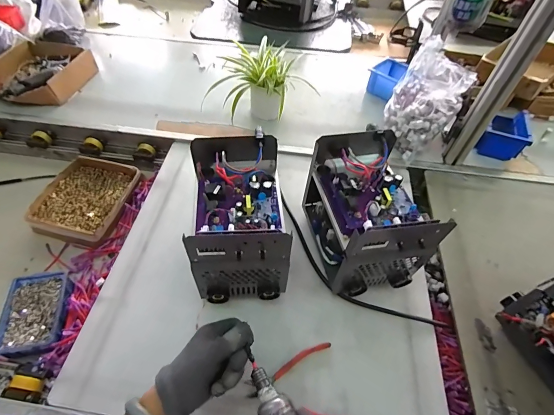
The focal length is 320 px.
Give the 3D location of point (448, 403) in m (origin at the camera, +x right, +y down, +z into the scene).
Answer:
(0.275, 0.315, 0.517)

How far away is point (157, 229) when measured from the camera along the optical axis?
26.51 inches

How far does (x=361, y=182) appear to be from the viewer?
1.853 ft

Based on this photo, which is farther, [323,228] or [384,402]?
[323,228]

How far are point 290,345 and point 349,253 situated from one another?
18.3 centimetres

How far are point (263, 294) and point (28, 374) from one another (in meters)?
0.41

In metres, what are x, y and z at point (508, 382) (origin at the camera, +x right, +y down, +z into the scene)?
(0.362, 0.274, 0.508)

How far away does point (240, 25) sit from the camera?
4.219 ft

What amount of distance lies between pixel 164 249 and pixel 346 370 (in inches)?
15.81

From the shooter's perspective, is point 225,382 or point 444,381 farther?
point 444,381

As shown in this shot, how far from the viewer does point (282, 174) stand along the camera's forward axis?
0.80 meters

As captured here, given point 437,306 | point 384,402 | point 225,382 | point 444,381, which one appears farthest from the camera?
point 437,306

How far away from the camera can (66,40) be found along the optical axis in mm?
1116

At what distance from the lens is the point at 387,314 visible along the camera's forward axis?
1.869 ft

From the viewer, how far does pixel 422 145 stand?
81.7cm

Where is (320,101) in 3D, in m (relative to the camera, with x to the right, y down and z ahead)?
(0.126, -0.314, 0.962)

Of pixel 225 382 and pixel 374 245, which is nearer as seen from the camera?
pixel 225 382

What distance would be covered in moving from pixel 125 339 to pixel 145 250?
0.17 metres

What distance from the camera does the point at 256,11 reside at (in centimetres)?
129.6

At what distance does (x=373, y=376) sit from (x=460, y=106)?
62.6cm

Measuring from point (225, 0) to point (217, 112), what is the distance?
802mm

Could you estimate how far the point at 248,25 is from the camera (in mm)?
1311

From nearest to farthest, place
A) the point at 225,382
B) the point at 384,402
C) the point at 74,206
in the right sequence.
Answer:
the point at 225,382 → the point at 384,402 → the point at 74,206
